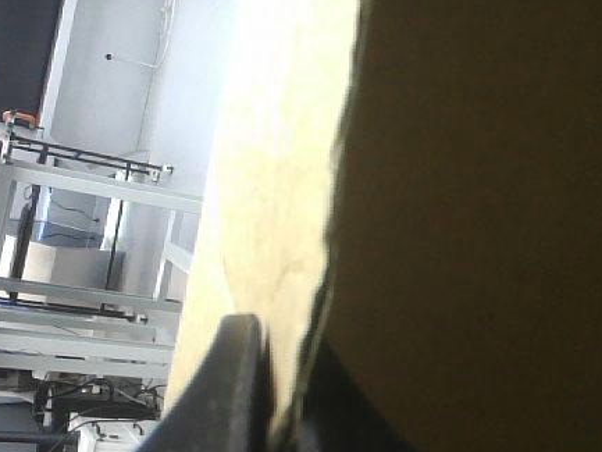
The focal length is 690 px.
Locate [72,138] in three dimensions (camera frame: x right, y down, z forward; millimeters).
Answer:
(-1941, -746, 5750)

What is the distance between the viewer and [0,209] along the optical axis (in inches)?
101.83

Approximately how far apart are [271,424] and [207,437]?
0.017m

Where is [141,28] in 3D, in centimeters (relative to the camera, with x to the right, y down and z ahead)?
(-143.6, -177.8, 604.1)

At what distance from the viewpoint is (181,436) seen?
0.081m

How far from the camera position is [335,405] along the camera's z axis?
0.088 m

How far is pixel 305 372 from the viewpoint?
0.094 m

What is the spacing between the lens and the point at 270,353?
11.0 centimetres

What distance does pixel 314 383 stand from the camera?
0.305 feet

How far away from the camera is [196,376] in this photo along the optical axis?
3.69 inches

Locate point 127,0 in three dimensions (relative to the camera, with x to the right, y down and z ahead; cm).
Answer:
(-154.5, -200.8, 596.7)

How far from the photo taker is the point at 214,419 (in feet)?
0.276

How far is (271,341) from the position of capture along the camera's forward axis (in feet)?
0.362
